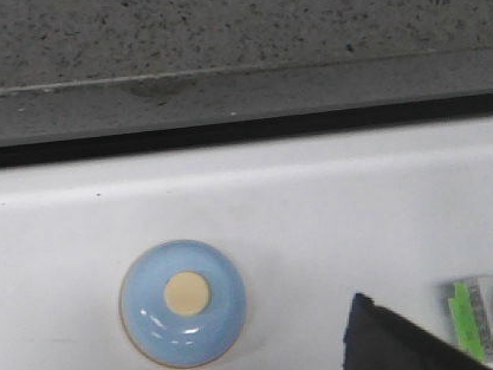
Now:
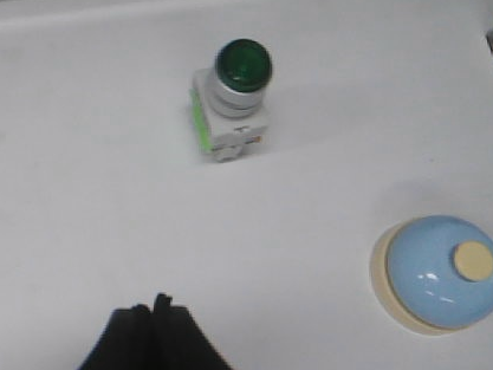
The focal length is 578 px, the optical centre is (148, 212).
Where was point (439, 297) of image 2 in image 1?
out of view
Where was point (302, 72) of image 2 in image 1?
out of view
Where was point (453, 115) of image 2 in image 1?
out of view
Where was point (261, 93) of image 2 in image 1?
out of view
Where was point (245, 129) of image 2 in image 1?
out of view
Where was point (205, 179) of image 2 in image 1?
out of view
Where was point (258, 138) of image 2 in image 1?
out of view
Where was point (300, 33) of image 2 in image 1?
out of view
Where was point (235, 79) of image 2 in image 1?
out of view
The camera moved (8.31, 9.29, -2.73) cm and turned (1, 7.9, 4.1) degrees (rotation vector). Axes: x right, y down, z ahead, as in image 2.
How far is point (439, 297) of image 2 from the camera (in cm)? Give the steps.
In image 1: out of view, so can't triangulate
Estimated depth ≈ 28.6 cm
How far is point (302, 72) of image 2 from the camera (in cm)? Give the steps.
In image 1: out of view, so can't triangulate
Estimated depth ≈ 35.6 cm
